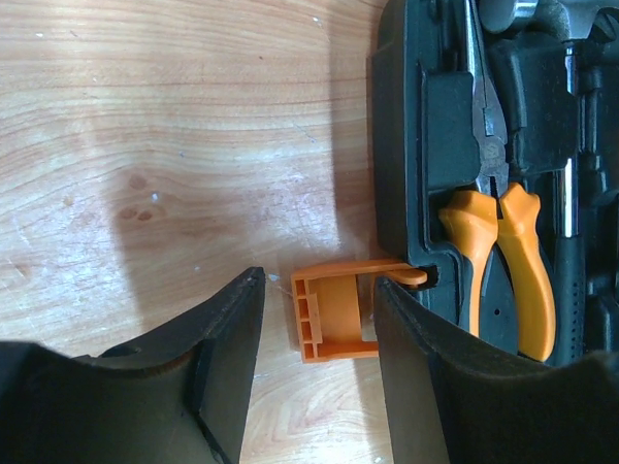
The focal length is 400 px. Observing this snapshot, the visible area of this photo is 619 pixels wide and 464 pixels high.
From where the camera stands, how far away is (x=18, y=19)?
0.382 feet

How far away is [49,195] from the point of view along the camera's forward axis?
125 millimetres

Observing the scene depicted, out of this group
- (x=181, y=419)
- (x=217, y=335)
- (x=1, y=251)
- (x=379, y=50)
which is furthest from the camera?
(x=379, y=50)

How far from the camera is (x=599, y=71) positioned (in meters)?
0.154

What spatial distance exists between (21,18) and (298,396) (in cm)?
15.9

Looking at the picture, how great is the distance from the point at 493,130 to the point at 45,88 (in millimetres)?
148

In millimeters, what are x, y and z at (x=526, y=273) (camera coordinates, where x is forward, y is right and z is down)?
(159, 87, 17)

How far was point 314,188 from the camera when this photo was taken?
0.507 feet

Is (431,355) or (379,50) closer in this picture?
(431,355)

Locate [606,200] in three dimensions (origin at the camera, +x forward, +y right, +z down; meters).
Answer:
(0.168, 0.128, -0.014)

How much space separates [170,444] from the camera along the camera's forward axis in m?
0.067

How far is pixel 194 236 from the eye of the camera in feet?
0.466

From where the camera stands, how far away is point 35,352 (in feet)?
0.123

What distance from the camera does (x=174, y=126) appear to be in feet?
0.442

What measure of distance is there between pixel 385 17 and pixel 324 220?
0.079 meters

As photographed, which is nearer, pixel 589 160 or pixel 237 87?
pixel 237 87

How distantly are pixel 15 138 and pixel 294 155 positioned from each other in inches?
3.43

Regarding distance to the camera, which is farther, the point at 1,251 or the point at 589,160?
the point at 589,160

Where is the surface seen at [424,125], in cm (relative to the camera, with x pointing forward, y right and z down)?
(13.5, 3.9, -3.6)

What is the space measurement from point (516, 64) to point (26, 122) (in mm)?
163

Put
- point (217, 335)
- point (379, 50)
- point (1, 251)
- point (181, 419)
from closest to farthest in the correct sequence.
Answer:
point (181, 419) → point (217, 335) → point (1, 251) → point (379, 50)

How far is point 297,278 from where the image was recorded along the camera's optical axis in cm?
14.8

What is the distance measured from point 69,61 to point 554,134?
0.170 m
